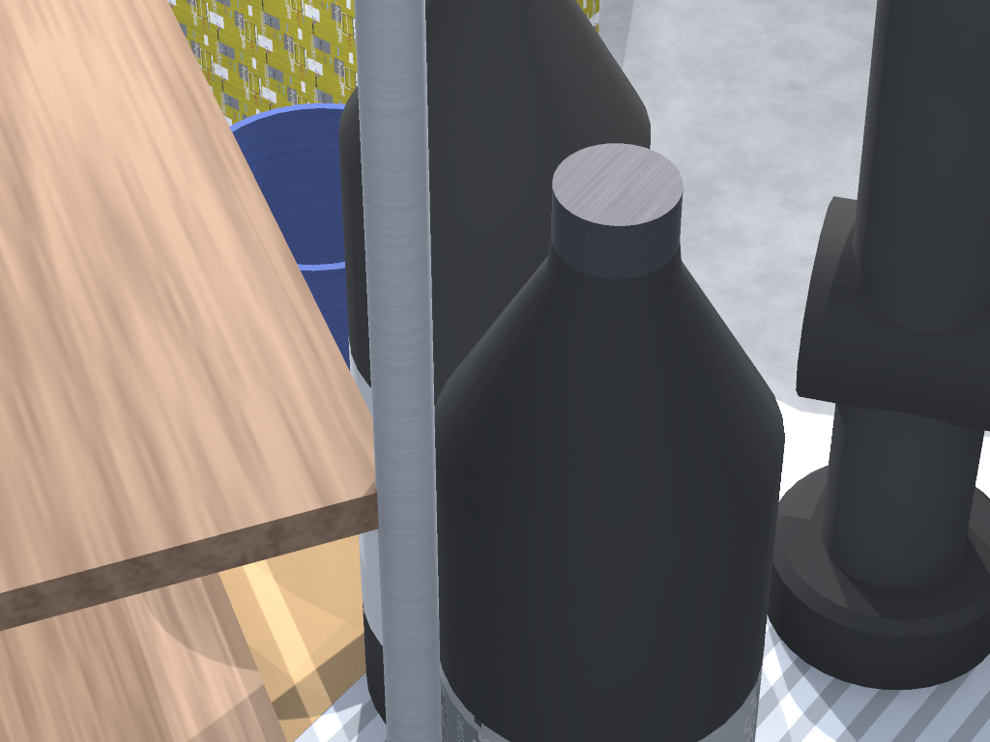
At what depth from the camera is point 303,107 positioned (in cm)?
96.6

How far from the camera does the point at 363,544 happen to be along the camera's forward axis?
859mm

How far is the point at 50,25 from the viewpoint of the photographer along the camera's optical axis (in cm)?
74.9

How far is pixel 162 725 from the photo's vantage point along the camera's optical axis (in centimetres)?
88.7

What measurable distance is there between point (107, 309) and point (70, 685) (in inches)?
10.58

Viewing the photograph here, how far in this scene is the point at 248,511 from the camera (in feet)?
2.010

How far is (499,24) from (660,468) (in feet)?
0.471

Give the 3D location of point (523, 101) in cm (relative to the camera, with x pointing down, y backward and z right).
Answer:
(-7.2, -72.0, 0.8)

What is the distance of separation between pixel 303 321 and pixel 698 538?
0.361ft

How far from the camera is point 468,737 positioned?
2.342 feet

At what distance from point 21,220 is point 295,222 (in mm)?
316

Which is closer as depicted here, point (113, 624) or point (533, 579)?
point (533, 579)

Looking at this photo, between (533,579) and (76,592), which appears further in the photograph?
(533,579)

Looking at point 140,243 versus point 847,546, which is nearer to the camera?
point 140,243

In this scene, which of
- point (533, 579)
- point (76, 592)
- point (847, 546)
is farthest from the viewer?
point (847, 546)

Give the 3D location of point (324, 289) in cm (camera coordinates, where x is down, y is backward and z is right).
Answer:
(-2.7, -90.7, -5.7)

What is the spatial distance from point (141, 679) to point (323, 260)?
19.1 cm

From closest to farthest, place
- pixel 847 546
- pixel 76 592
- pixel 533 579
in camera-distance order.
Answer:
1. pixel 76 592
2. pixel 533 579
3. pixel 847 546

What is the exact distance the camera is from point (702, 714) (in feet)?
2.270

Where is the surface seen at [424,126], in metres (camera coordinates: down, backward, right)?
(-0.049, -0.544, -0.014)

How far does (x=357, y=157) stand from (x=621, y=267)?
0.489 ft

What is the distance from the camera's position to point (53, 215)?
689mm

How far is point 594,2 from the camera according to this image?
89.53 inches
